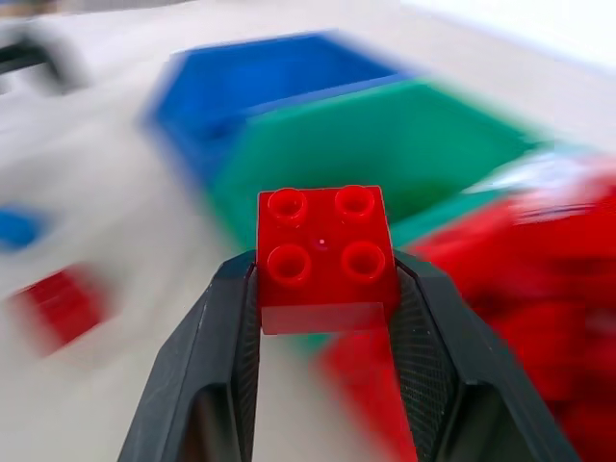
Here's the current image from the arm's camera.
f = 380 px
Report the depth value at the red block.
8.8 cm
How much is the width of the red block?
3.1 cm
